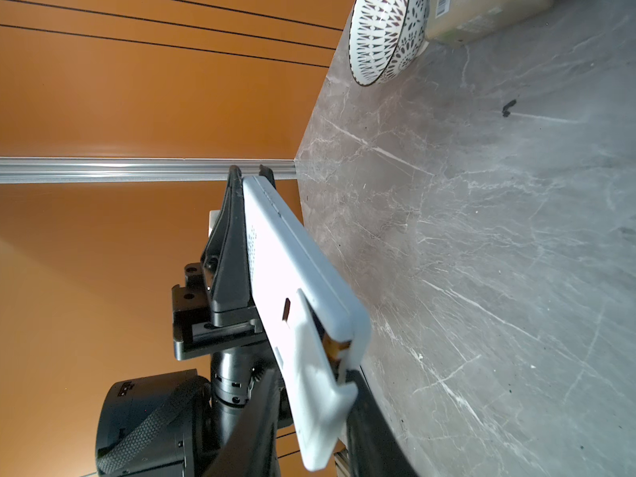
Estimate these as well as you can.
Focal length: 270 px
Depth estimate for pixel x=477, y=266, please. Report lengths in metres.
Answer: approximately 0.252 meters
Give me the depth of pixel x=614, y=363. Report lengths in metres.
Answer: approximately 0.170 meters
For this image, determine the depth of pixel x=415, y=68. Report lengths in metres.
Answer: approximately 0.307 meters
I want the one farther from the camera, pixel x=483, y=202 or pixel x=204, y=60.
Answer: pixel x=204, y=60
Report the depth value at pixel x=86, y=350. Report lengths in metres.
Answer: approximately 0.576 meters
what is distance of pixel x=395, y=137 to the camera
Report lengths in metres.
Answer: approximately 0.352 meters
What distance is there between pixel x=86, y=350 and pixel x=483, y=202? Report lengths in metres.
Answer: approximately 0.779 meters
Report the point-to-point distance between pixel x=614, y=363 and pixel x=204, y=60. Report lengths in metres.
Answer: approximately 0.618 meters
